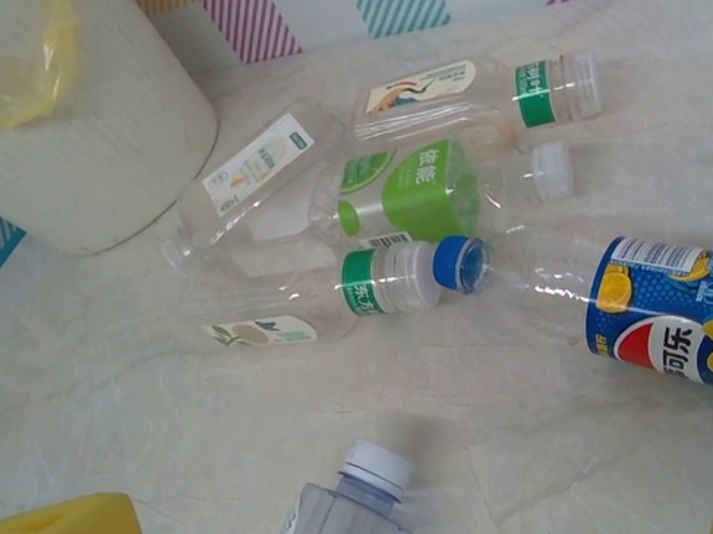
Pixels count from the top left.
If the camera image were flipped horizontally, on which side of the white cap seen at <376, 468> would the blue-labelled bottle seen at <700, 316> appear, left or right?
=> left
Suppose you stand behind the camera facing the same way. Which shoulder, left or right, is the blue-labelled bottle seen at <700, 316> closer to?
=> right
